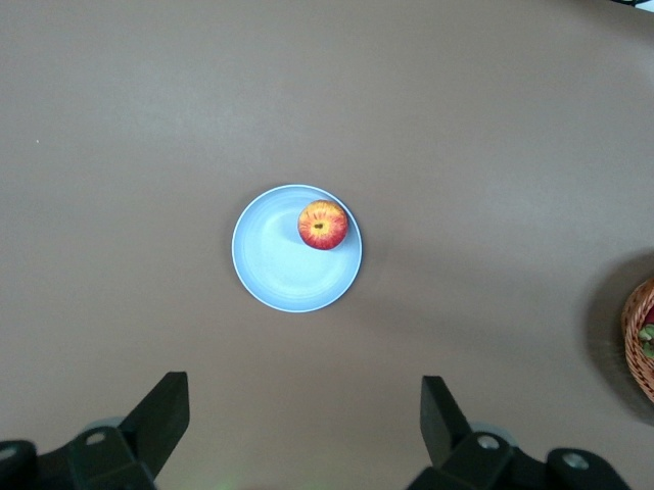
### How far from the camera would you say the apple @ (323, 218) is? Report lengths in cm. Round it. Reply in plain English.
The apple @ (323, 218) sits 56 cm from the camera.

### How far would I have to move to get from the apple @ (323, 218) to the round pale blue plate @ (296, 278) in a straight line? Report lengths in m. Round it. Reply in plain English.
The 3D distance between the apple @ (323, 218) and the round pale blue plate @ (296, 278) comes to 0.12 m.

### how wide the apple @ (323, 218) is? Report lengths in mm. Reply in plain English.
The width of the apple @ (323, 218) is 71 mm.

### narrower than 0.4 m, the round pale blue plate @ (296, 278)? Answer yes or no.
Yes

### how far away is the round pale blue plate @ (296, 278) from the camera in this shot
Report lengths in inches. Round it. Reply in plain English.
The camera sees the round pale blue plate @ (296, 278) at a depth of 25 in.

